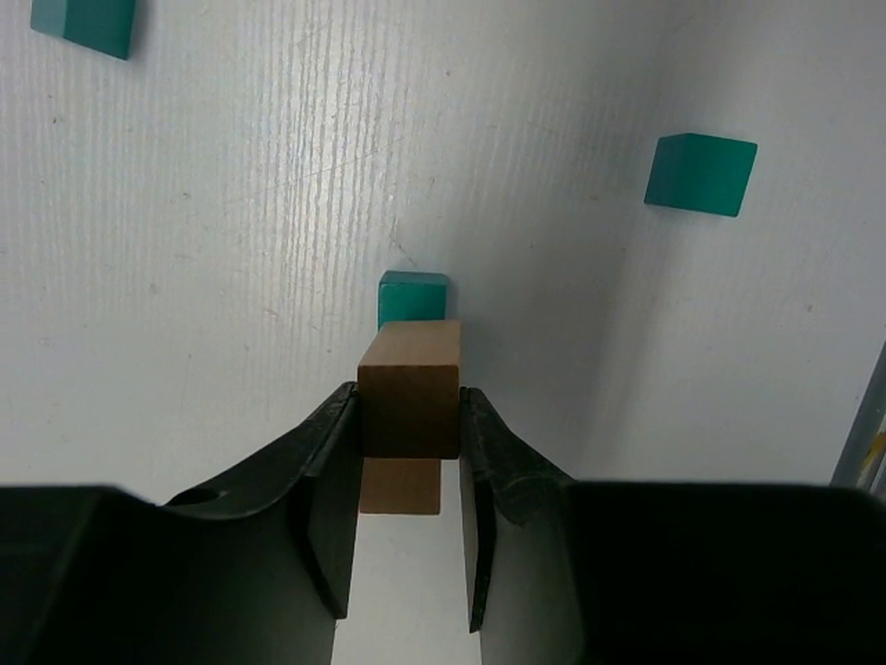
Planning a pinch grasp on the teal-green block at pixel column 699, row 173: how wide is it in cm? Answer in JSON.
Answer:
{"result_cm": 3.3}
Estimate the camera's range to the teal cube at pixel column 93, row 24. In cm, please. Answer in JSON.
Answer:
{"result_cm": 17.5}
